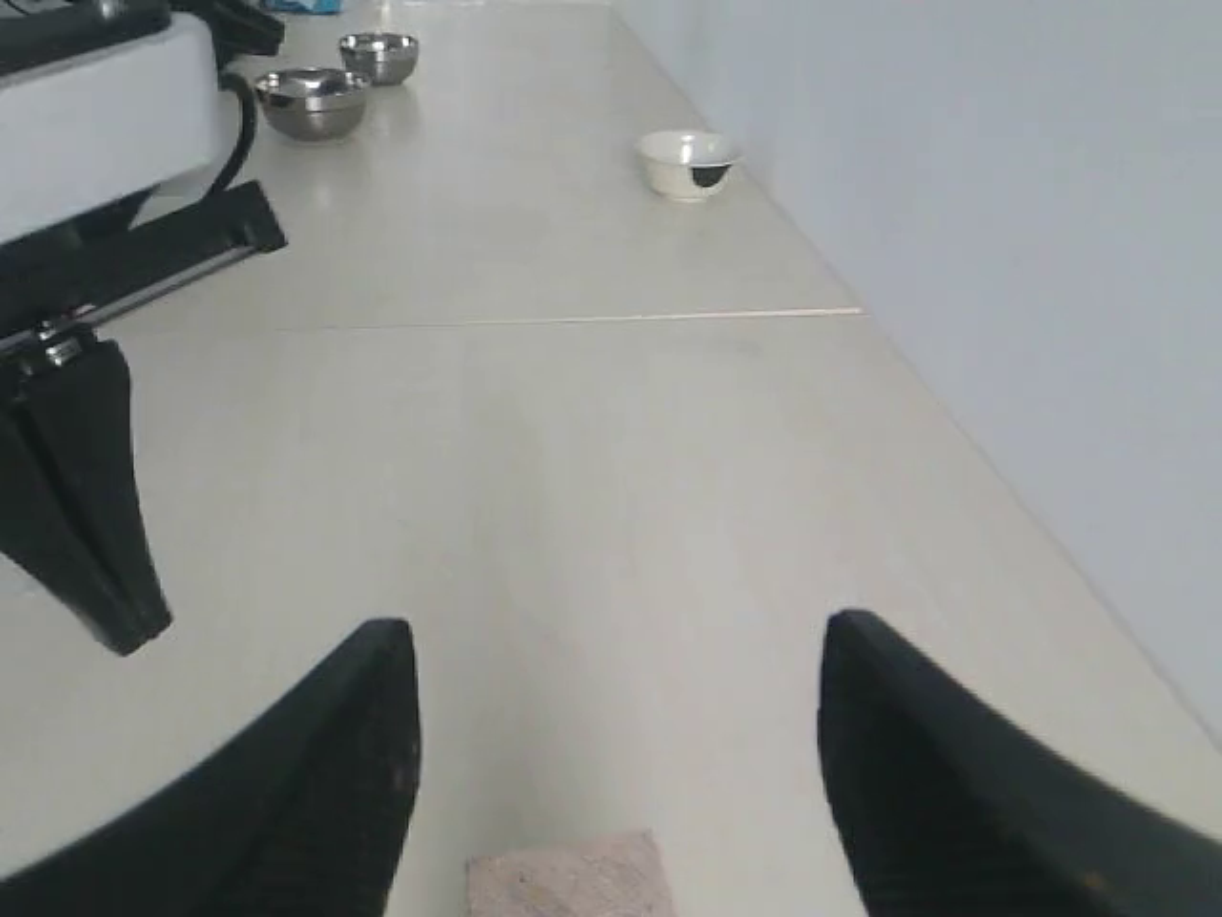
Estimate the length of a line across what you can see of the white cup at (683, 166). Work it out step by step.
Actual size ≈ 10.7 cm
Edges: (644, 166), (734, 166)
Size in the image = 734 - 644 = 90 px
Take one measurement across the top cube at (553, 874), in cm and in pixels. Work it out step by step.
Actual size ≈ 4.0 cm
Edges: (466, 874), (665, 874)
Size in the image = 665 - 466 = 199 px
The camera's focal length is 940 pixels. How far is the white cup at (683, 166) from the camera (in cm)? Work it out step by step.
Depth = focal length × actual size / size in the image = 940 × 10.7 / 90 = 111.8 cm
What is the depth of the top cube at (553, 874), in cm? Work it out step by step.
Depth = focal length × actual size / size in the image = 940 × 4.0 / 199 = 18.9 cm
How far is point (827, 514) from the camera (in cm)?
65.0
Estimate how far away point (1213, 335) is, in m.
0.512
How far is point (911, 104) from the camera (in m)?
0.810
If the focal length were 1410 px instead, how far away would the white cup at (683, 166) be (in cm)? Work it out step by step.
Depth = focal length × actual size / size in the image = 1410 × 10.7 / 90 = 167.6 cm
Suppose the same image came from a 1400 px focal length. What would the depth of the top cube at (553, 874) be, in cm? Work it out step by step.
Depth = focal length × actual size / size in the image = 1400 × 4.0 / 199 = 28.1 cm
